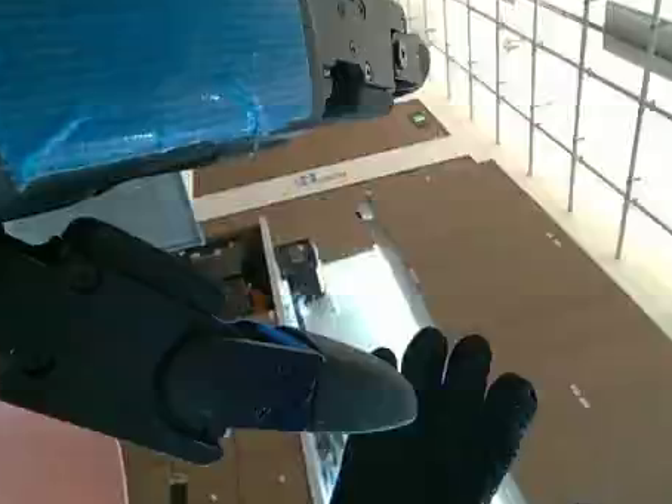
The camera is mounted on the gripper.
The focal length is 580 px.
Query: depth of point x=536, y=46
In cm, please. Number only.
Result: 395
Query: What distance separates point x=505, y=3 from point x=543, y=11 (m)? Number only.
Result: 0.44
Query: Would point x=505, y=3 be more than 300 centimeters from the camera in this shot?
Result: Yes.
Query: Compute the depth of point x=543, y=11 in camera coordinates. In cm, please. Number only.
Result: 384
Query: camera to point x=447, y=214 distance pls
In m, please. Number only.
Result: 3.69
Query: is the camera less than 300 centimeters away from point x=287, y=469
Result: Yes.
